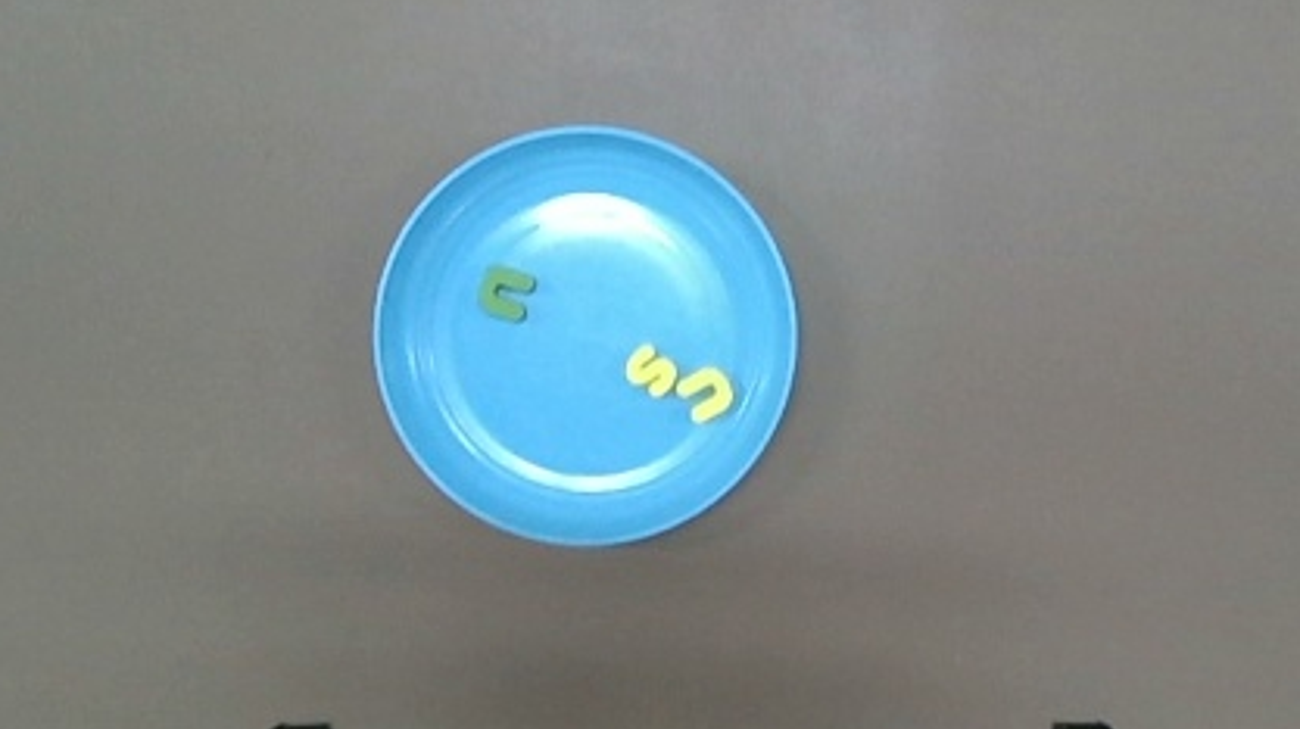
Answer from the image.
Would a ruler show the blue plate as wider than 0.41 metres? Write 1 for yes and 0 for no.

0

